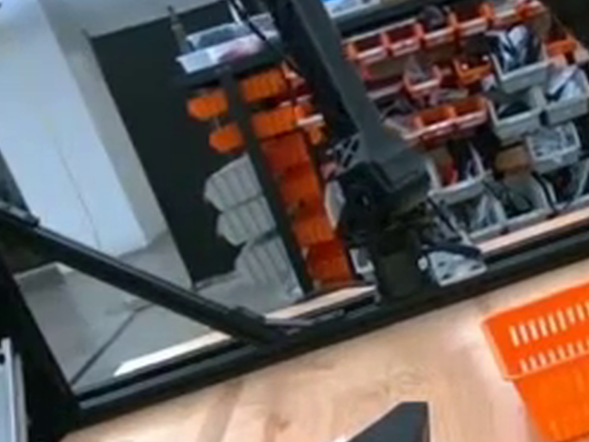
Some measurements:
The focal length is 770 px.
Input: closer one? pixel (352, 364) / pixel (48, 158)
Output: Pixel (352, 364)
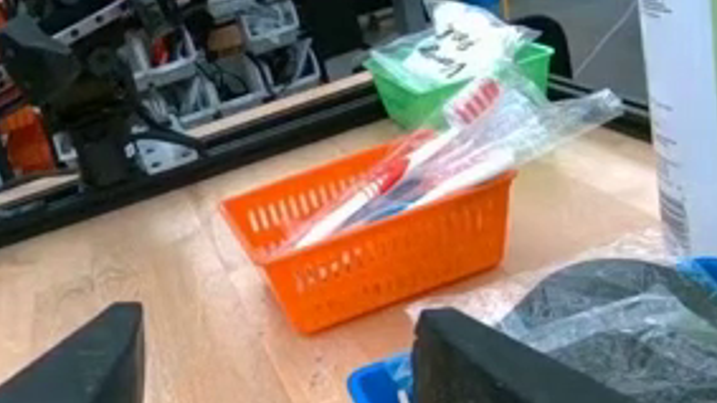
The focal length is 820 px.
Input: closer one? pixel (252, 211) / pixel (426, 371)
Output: Pixel (426, 371)
